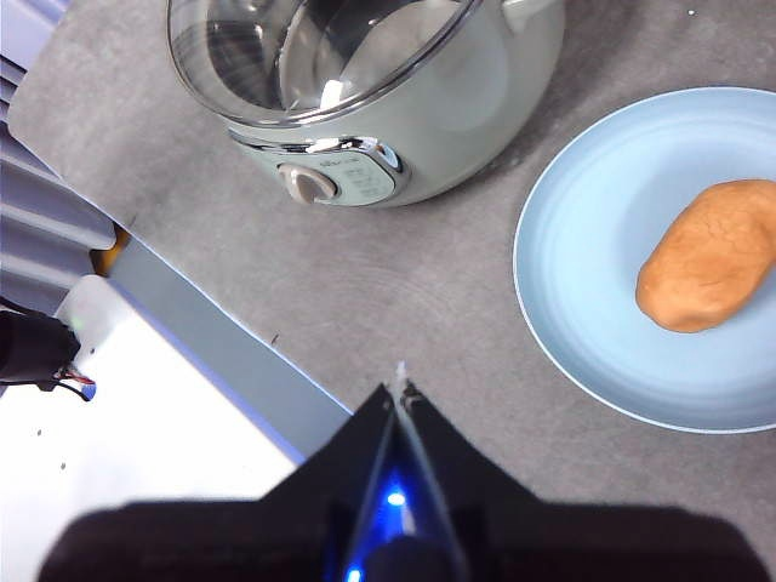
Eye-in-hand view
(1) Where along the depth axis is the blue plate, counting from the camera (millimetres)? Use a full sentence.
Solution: The range from the camera to the blue plate is 351 millimetres.
